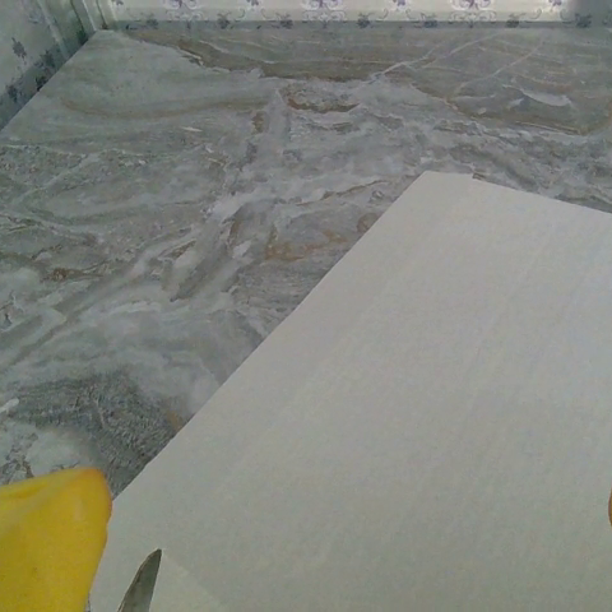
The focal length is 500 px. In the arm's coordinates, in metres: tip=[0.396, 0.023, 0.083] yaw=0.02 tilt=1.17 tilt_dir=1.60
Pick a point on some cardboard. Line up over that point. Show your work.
Cardboard: pixel (415, 449)
Where the gripper would land: (361, 583)
Error right in the picture: about 0.019 m
Error up in the picture: about 0.041 m
Picture right, in the arm's axes = (cos(yaw), sin(yaw)) = (cos(0.02), sin(0.02)) = (1.000, 0.020)
Picture up, in the arm's axes = (-sin(yaw), cos(yaw)) = (-0.020, 1.000)
Move = error right * picture right + error up * picture up = 0.019 * (1.000, 0.020) + 0.041 * (-0.020, 1.000) = (0.018, 0.041) m
Goal = tip + move = (0.396, 0.023) + (0.018, 0.041) = (0.414, 0.064) m
Distance to move = sqrt(0.018^2 + 0.041^2) = 0.045 m
Lined up before the move (within 0.02 m)? 0.045 >= 0.02, so no
